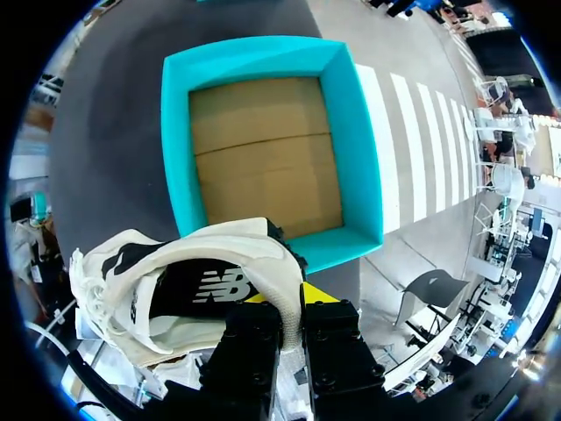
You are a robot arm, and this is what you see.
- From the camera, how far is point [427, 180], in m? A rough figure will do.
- Approx. 1.5m.
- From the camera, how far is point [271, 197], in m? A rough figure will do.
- Approx. 0.4m.
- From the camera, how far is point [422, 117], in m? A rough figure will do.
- Approx. 1.3m.
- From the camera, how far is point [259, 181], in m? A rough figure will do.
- Approx. 0.4m.
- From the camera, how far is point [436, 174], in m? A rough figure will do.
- Approx. 1.5m.
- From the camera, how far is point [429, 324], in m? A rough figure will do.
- Approx. 2.2m.
